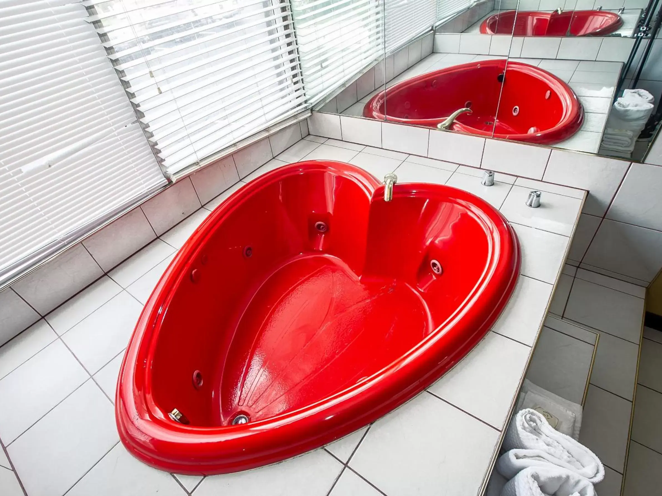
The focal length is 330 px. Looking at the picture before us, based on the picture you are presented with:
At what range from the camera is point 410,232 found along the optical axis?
147 centimetres

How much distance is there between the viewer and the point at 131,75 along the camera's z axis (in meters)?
1.17

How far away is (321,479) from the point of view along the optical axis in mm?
719

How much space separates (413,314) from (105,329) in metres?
1.18

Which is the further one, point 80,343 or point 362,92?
point 362,92

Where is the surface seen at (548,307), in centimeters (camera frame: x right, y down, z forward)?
(63, 17, 98)

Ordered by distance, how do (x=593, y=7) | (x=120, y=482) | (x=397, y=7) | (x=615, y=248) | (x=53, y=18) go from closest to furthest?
(x=120, y=482) < (x=53, y=18) < (x=593, y=7) < (x=615, y=248) < (x=397, y=7)

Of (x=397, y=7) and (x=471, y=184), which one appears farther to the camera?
(x=397, y=7)

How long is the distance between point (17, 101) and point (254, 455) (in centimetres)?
119

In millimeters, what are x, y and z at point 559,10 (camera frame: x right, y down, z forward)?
(827, -863, 1225)

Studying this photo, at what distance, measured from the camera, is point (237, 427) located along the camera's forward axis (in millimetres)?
775

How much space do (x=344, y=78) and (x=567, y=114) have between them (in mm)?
1126

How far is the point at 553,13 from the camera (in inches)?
48.8

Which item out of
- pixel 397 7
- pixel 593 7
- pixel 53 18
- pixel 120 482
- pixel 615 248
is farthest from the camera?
pixel 397 7

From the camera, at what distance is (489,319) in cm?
94

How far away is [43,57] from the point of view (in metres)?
0.97

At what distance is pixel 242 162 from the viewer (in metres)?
1.69

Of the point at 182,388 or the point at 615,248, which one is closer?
the point at 182,388

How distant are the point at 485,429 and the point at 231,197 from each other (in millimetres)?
1272

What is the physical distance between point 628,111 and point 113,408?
190 cm

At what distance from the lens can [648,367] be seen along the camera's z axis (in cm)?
139

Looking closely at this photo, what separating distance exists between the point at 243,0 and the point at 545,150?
140cm

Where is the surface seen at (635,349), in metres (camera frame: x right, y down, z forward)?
(1.18, 0.39, 1.32)
